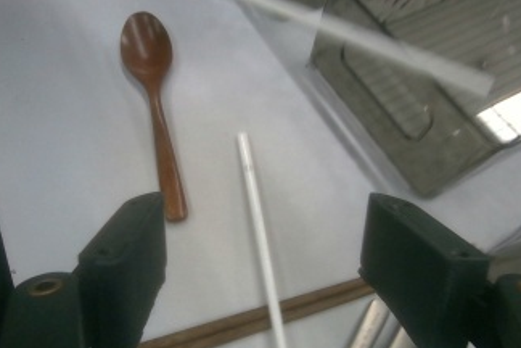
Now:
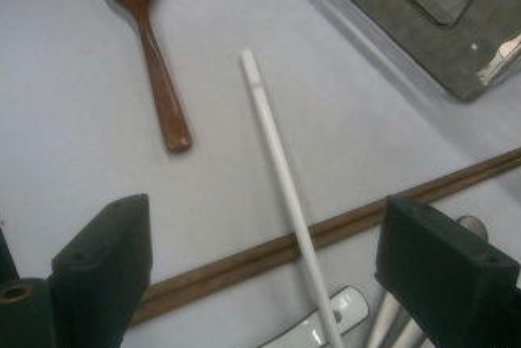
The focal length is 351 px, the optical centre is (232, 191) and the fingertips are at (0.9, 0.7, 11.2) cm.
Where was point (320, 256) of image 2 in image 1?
[288, 328]
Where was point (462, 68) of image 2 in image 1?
[424, 171]
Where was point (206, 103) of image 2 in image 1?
[203, 179]
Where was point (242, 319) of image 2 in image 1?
out of view
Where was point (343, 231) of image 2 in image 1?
[310, 308]
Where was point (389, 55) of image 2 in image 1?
[366, 148]
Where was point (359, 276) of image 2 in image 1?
out of view
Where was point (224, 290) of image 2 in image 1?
out of view
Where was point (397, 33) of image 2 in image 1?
[374, 130]
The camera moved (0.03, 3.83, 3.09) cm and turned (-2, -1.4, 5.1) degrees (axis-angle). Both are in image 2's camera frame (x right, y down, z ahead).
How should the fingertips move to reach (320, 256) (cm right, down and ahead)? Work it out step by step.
In image 1: (288, 328)
Lens distortion: small
Corrected for the turn = (288, 328) rotated by (2, 1.4, -5.1) degrees = (307, 309)
Shift in y = 309 - 256 = 53 px
Pixels from centre = 309 - 191 = 118 px
Depth = (focal length * move down - pixels from centre * move ahead) / shift = (351 * 3.83 - 118 * 3.09) / 53 = (1344.33 - 364.62) / 53 = 979.71 / 53 = 18.5 cm
Right of the camera = (x - centre x) * depth / focal length = (320 - 232) * 18.5 / 351 = 4.6 cm
Down from the camera = (y - centre y) * depth / focal length = (256 - 191) * 18.5 / 351 = 3.4 cm
From the fingertips = (right, down, depth) - fingertips = (4.6, 3.4, 18.5) - (0.9, 0.7, 11.2) = (3.7, 2.7, 7.3) cm
Between the fingers? no
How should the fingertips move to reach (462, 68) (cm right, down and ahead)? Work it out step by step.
In image 1: (424, 171)
Lens distortion: small
Corrected for the turn = (424, 171) rotated by (2, 1.4, -5.1) degrees = (433, 141)
Shift in y = 141 - 68 = 73 px
Pixels from centre = 141 - 191 = -50 px
Depth = (focal length * move down - pixels from centre * move ahead) / shift = (351 * 3.83 - (-50) * 3.09) / 73 = (1344.33 - (-154.5)) / 73 = 1498.83 / 73 = 20.5 cm
Right of the camera = (x - centre x) * depth / focal length = (462 - 232) * 20.5 / 351 = 13.4 cm
Down from the camera = (y - centre y) * depth / focal length = (68 - 191) * 20.5 / 351 = -7.2 cm
From the fingertips = (right, down, depth) - fingertips = (13.4, -7.2, 20.5) - (0.9, 0.7, 11.2) = (12.5, -7.9, 9.3) cm
Between the fingers? no
